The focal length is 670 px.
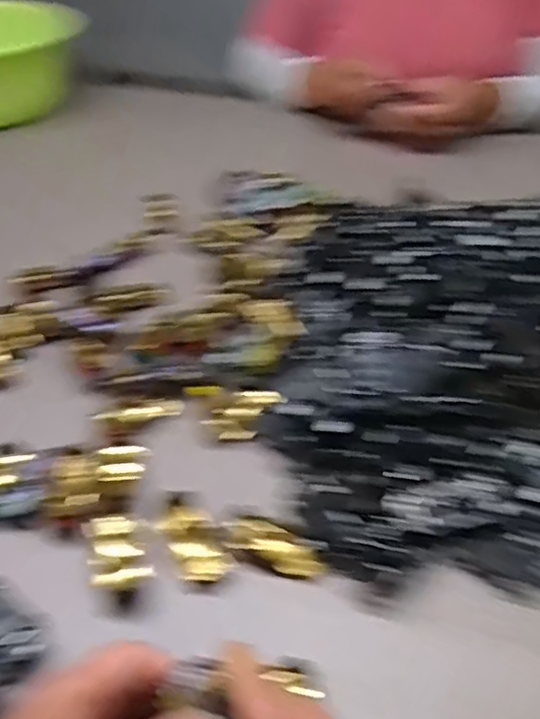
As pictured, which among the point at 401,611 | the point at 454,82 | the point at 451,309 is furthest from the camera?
the point at 454,82

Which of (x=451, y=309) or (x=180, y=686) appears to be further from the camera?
(x=451, y=309)

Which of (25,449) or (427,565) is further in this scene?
(25,449)

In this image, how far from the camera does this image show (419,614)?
1.339ft

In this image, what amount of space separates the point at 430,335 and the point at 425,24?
2.610 feet

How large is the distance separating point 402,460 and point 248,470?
0.371ft

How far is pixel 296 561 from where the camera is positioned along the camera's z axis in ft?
1.402

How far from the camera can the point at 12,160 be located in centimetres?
114.0

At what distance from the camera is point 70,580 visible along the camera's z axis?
0.411 meters

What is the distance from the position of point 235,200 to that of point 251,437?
14.70 inches

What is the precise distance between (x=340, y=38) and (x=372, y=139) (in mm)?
236

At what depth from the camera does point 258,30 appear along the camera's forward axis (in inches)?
43.65

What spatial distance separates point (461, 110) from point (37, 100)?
0.661 meters

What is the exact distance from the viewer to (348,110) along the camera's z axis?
980 mm

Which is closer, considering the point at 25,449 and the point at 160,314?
the point at 25,449

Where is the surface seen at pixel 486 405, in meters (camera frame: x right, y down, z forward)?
(0.157, 0.034, 0.495)

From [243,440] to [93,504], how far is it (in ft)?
0.412

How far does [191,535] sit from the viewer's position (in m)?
0.440

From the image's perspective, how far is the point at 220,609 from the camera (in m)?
0.405

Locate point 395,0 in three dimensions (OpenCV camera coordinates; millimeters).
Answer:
(193, -552, 1101)

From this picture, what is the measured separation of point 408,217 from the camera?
693 millimetres

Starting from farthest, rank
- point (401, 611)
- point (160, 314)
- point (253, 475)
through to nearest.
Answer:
point (160, 314) → point (253, 475) → point (401, 611)

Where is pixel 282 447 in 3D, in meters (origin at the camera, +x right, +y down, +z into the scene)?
(0.009, 0.067, 0.507)
